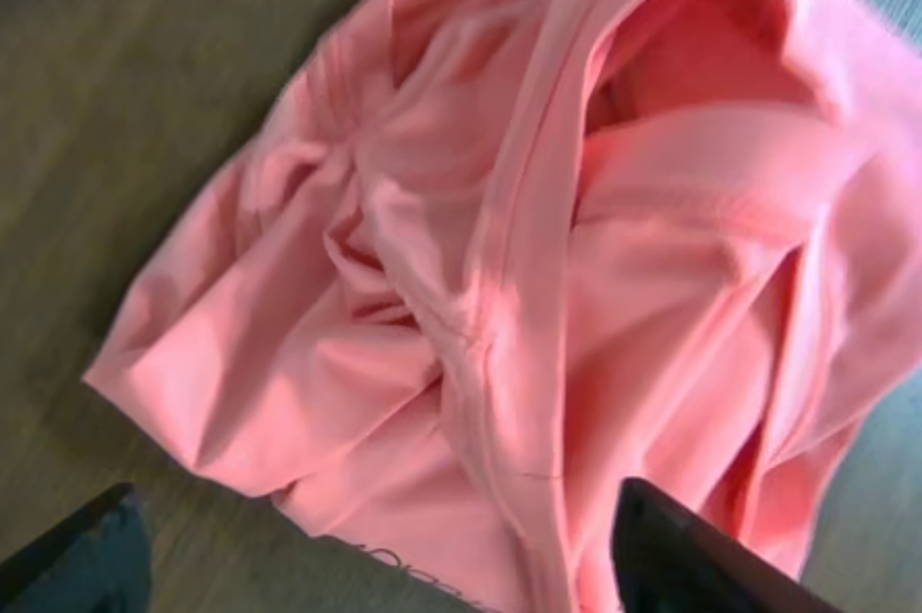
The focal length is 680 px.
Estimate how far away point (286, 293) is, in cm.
17.7
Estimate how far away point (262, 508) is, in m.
0.204
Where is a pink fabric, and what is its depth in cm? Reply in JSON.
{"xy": [587, 243], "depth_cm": 13.2}
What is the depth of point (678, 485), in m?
0.172
